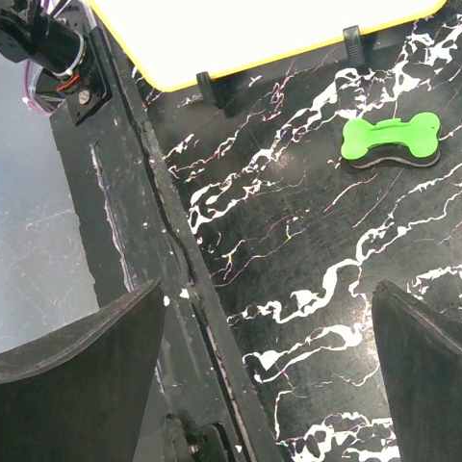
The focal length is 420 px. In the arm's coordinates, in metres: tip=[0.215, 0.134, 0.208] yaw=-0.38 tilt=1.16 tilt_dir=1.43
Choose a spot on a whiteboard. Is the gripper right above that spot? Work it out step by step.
Whiteboard: at (219, 38)
Going straight down, the gripper lands at: (383, 307)
Offset right in the image: about -0.118 m
Offset up in the image: about 0.245 m
Image right, in the arm's axes = (cos(yaw), sin(yaw)) = (cos(-0.38), sin(-0.38)) = (0.929, -0.371)
Image up, in the arm's axes = (-sin(yaw), cos(yaw)) = (0.371, 0.929)
Move = offset right * image right + offset up * image up = -0.118 * (0.929, -0.371) + 0.245 * (0.371, 0.929) = (-0.019, 0.271) m
New position = tip + move = (0.215, 0.134) + (-0.019, 0.271) = (0.196, 0.405) m
Length of the move = sqrt((-0.019)^2 + 0.271^2) = 0.272 m
Lined up (within 0.02 m)? 0.272 >= 0.02, so no
